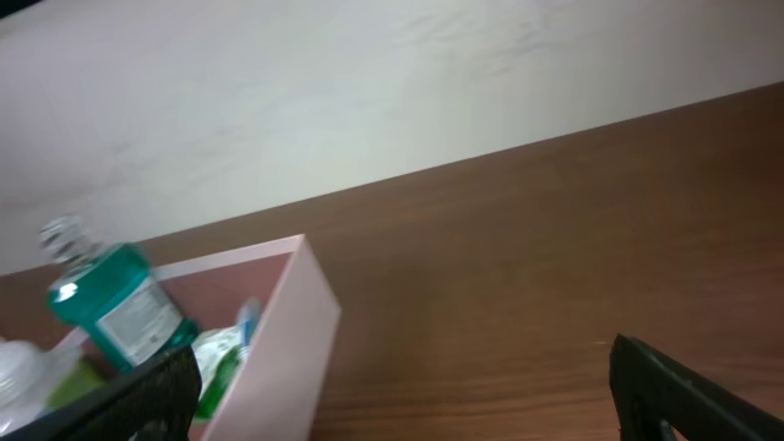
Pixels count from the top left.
**Question:** If the end effector travels 10 cm straight along where it's pointed, does it stop short of the bottle at (x=107, y=295)? Write 1 for yes and 0 for no.
**Answer:** 1

**Question:** Sideways adjustment for the bottle at (x=107, y=295) (cm)?
**Answer:** 23.3 cm left

